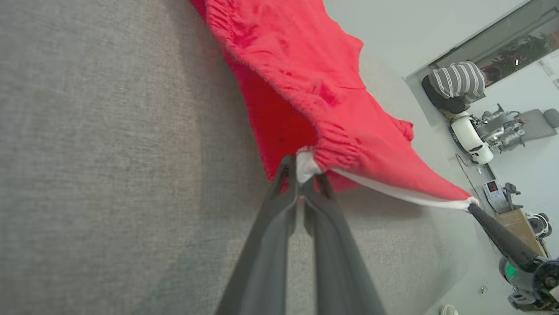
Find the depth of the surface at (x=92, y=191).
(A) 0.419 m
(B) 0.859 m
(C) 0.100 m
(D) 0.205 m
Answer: (C) 0.100 m
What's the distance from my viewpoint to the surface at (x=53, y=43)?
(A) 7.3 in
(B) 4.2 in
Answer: (B) 4.2 in
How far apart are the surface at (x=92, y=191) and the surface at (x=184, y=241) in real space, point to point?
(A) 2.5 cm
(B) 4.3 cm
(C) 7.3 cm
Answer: (B) 4.3 cm
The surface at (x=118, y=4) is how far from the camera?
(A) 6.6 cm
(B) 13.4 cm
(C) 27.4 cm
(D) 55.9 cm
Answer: (B) 13.4 cm
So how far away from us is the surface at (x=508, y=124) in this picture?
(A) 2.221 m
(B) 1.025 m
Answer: (A) 2.221 m
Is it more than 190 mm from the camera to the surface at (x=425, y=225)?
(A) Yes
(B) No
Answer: (A) Yes
